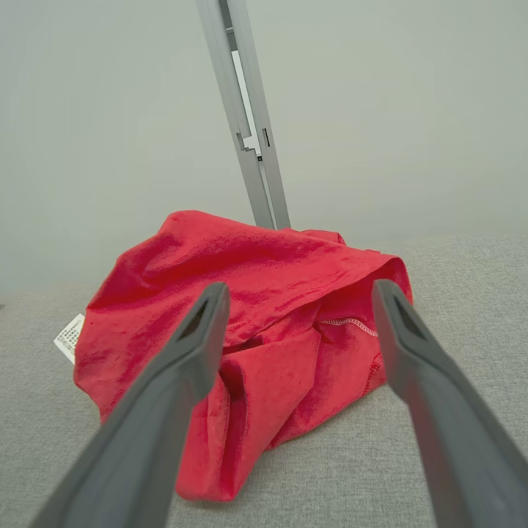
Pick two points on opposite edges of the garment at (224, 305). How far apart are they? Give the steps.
Actual size ≈ 17.7 cm
Edges: (162, 225), (317, 425)
Size in the image = √((317 − 162)² + (425 − 225)²) = 253 px
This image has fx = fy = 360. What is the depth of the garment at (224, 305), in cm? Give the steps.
Depth = focal length × actual size ÷ size in the image = 360 × 17.7 ÷ 253 = 25.2 cm
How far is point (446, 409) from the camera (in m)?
0.069
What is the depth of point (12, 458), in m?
0.273
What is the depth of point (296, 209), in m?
0.775
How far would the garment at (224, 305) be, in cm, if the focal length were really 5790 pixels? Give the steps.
Depth = focal length × actual size ÷ size in the image = 5790 × 17.7 ÷ 253 = 405.1 cm
